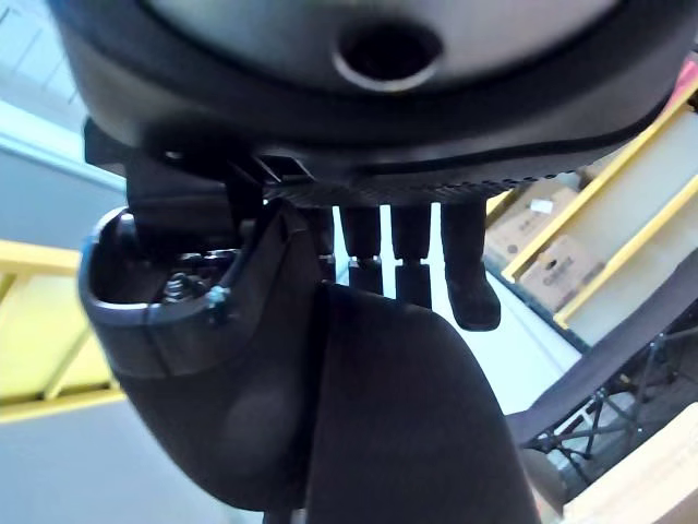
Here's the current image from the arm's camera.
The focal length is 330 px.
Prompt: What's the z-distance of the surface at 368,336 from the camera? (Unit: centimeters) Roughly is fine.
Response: 7 cm

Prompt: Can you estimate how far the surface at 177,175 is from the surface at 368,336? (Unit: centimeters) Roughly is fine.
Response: 5 cm

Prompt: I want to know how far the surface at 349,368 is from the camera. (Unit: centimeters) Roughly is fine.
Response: 6 cm

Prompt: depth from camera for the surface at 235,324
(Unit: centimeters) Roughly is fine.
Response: 5 cm

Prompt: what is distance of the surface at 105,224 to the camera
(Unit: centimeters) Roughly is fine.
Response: 6 cm

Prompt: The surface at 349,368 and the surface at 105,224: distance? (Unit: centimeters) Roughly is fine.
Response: 5 cm

